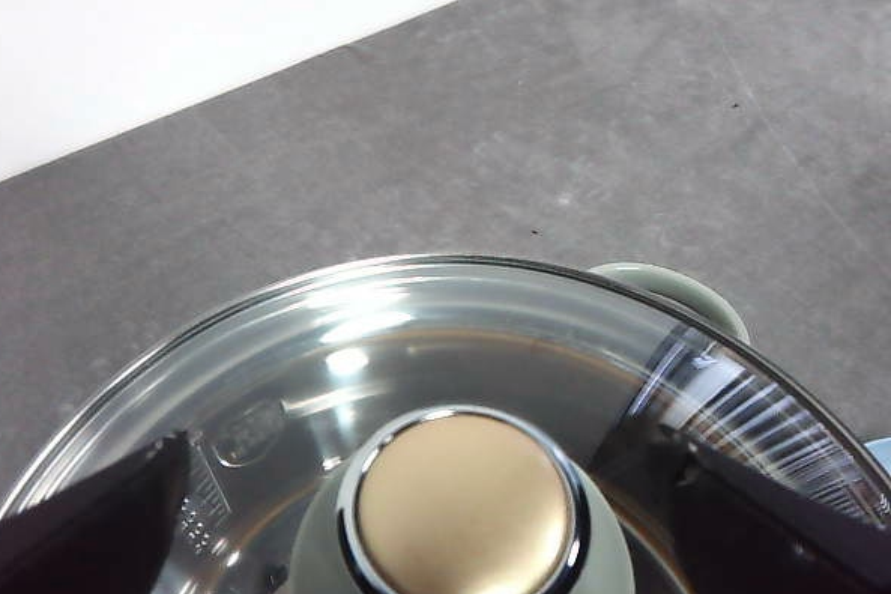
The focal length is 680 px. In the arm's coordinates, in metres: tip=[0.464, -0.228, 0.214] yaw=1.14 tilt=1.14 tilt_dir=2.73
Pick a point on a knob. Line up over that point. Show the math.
Knob: at (463, 528)
Going straight down, the gripper lands at: (421, 452)
Offset right in the image ≈ 0.007 m
Offset up in the image ≈ -0.015 m
Image right, in the arm's axes = (cos(yaw), sin(yaw)) = (cos(1.14), sin(1.14)) = (0.418, 0.909)
Image up, in the arm's axes = (-sin(yaw), cos(yaw)) = (-0.909, 0.418)
Move = offset right × image right + offset up × image up = 0.007 × (0.418, 0.909) + (-0.015) × (-0.909, 0.418) = (0.017, 0.000) m
Target = tip + move = (0.464, -0.228) + (0.017, 0.000) = (0.481, -0.228) m
Length of the move = √(0.017² + 0.000²) = 0.017 m
Lined up before moving (within 0.02 m)? 0.017 < 0.02, so yes
